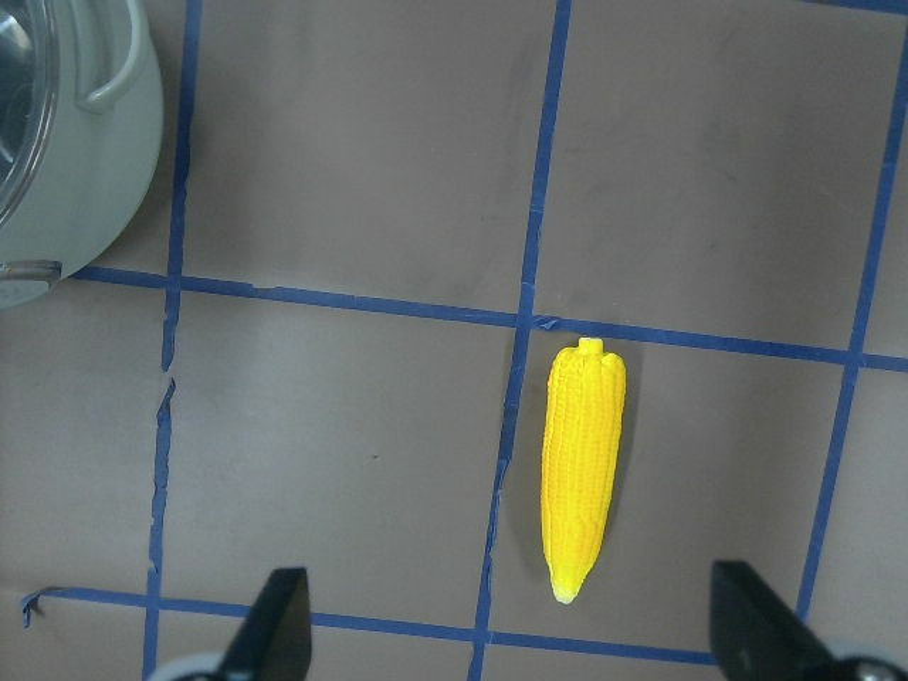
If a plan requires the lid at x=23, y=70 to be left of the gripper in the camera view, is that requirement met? Yes
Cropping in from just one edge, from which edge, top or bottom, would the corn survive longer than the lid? Top
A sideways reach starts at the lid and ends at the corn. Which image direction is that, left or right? Right
